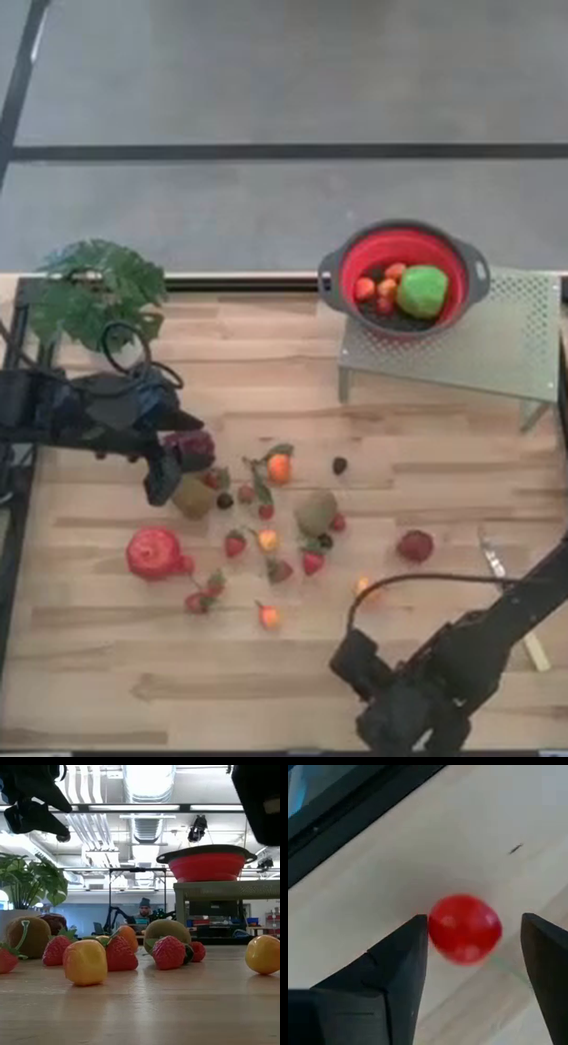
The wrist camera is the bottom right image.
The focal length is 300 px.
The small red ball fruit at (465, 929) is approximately 0.026 metres in width.
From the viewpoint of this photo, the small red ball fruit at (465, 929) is 0.100 metres away.
